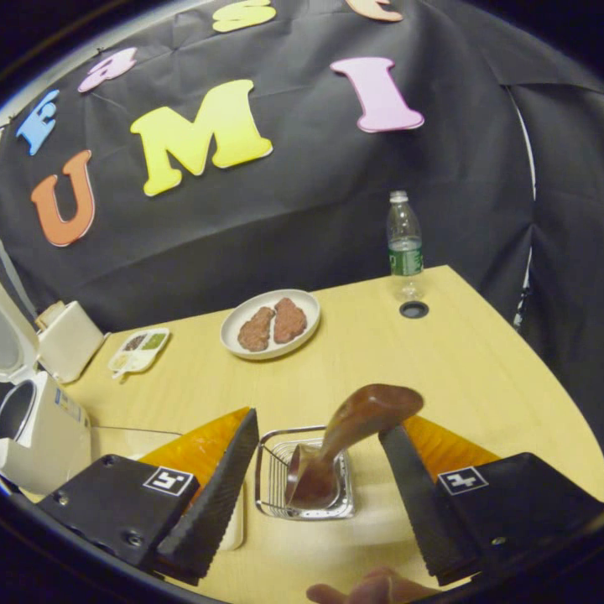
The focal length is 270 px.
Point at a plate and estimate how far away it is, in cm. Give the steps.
Location: (304, 300)
Edge pixels: (221, 341), (320, 308)
Apparent span = √((320 - 221)² + (341 - 308)²) = 104 px
Real span ≈ 19.7 cm
Depth = focal length × real span / apparent span = 270 × 19.7 / 104 = 51.1 cm
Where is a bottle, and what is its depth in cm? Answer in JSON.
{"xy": [402, 225], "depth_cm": 40.6}
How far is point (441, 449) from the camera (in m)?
0.090
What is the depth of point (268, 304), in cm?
56.0
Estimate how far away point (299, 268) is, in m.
0.658
